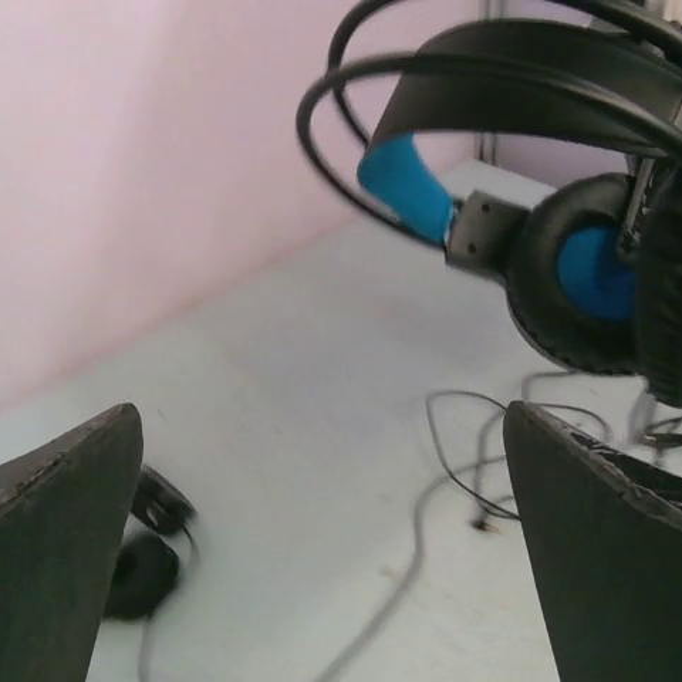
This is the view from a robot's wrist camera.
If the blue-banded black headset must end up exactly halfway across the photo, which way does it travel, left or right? left
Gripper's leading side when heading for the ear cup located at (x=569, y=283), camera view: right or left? right
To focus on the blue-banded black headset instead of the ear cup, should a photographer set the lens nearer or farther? nearer
